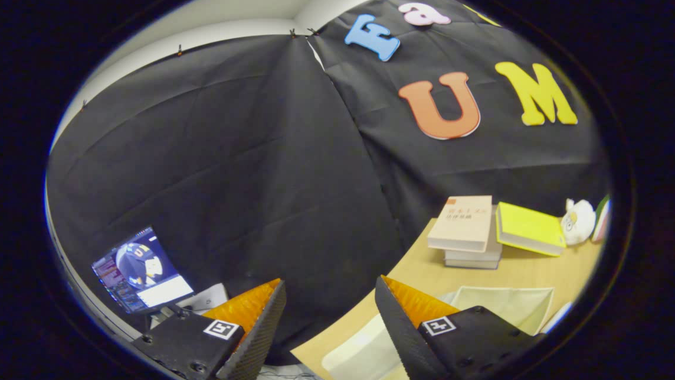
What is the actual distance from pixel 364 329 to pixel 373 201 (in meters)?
0.71

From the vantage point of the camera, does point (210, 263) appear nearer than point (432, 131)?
Yes

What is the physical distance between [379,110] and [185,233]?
3.488 ft

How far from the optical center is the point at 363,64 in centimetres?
77.0

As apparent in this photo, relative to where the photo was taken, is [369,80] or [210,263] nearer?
[210,263]

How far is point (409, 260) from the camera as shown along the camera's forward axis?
1.791 feet

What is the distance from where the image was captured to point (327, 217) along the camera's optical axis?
829mm

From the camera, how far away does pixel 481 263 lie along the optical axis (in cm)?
36.3

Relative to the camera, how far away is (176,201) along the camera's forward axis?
0.53m

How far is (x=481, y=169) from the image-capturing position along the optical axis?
0.61 m

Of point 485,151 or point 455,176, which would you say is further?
point 455,176

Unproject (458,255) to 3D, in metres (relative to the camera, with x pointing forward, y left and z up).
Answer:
(0.405, -0.330, -0.192)

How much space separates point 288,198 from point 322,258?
1.132 ft

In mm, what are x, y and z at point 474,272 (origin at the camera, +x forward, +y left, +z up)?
(369, -383, -249)

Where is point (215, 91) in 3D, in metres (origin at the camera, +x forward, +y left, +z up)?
(0.590, 0.524, 0.509)

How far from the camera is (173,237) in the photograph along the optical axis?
0.52 meters

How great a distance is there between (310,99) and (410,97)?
0.46 meters

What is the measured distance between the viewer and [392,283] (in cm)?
12.0

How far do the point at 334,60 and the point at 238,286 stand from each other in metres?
1.43

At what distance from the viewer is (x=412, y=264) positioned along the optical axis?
0.52 metres

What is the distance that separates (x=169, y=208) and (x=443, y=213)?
3.256 feet
